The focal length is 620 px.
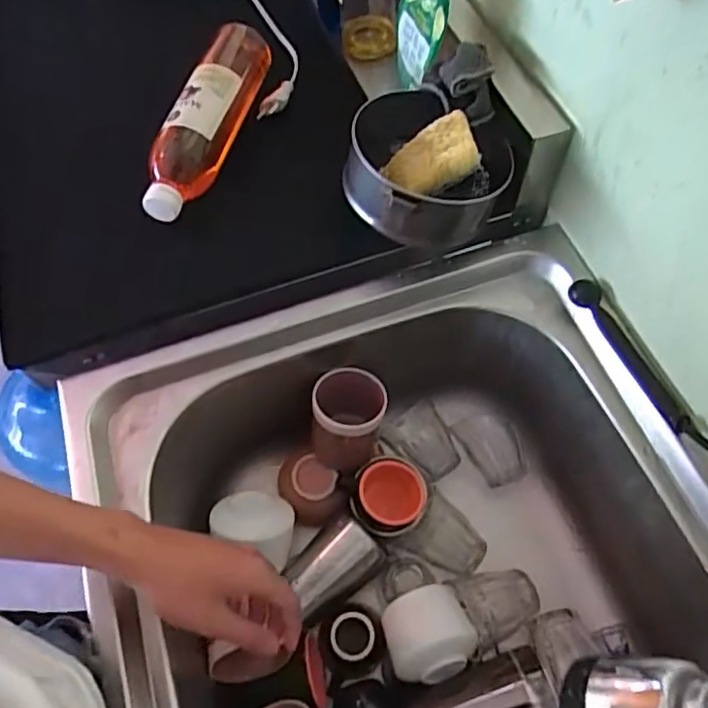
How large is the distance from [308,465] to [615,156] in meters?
0.392

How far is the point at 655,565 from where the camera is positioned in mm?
506

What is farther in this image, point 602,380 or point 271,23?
point 271,23

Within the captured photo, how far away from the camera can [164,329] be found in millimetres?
542

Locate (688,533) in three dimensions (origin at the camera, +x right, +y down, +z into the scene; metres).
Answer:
(0.257, 0.139, 0.475)

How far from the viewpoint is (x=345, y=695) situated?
582mm

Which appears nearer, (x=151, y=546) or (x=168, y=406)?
(x=151, y=546)

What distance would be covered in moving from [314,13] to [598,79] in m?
0.393

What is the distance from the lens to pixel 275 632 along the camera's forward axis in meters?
0.448

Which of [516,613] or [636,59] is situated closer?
[636,59]

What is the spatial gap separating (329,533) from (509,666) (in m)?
0.196

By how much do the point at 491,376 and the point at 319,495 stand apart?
0.222 meters

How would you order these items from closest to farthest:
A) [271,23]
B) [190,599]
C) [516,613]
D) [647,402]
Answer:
[190,599]
[647,402]
[516,613]
[271,23]

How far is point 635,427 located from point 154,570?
397 mm

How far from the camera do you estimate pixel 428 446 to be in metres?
0.667

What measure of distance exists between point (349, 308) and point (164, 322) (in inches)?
6.49

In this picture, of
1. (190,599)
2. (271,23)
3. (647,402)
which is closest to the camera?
(190,599)

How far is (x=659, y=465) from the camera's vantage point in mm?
500

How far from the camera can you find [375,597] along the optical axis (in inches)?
24.73

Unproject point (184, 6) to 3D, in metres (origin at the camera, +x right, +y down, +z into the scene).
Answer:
(-0.223, -0.459, 0.814)

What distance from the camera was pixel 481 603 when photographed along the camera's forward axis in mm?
581

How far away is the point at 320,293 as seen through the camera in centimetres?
57.5

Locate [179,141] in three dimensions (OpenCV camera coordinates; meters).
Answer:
(-0.161, -0.196, 0.569)
